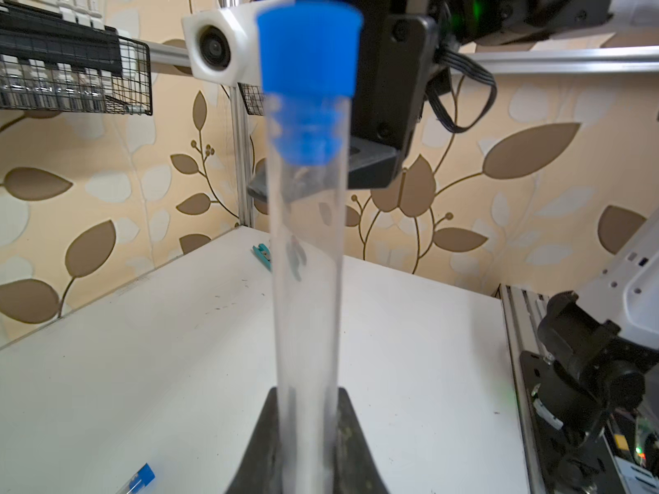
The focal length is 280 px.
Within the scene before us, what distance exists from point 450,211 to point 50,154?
77.0 cm

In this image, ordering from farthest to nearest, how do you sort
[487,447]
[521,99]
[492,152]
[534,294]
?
[534,294] → [492,152] → [521,99] → [487,447]

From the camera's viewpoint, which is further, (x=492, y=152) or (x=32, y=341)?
(x=492, y=152)

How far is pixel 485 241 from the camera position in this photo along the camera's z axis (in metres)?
0.645

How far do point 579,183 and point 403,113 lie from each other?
581mm

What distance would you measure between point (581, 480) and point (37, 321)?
787 mm

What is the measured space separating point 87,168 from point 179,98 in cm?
24.7

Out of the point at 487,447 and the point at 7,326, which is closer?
the point at 487,447

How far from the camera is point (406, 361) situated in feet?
1.448

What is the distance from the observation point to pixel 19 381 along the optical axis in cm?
34.5

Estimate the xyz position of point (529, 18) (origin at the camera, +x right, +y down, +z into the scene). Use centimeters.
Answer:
(12.8, -13.8, 18.8)

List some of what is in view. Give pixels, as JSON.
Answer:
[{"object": "blue stopper", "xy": [307, 56]}]

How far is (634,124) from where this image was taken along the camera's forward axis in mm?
491

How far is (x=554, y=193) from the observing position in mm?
565

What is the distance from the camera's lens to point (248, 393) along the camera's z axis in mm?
366

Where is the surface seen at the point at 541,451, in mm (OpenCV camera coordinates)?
(240, 218, 334)

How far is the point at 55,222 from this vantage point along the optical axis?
43.9 cm

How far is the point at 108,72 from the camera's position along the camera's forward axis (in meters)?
0.334
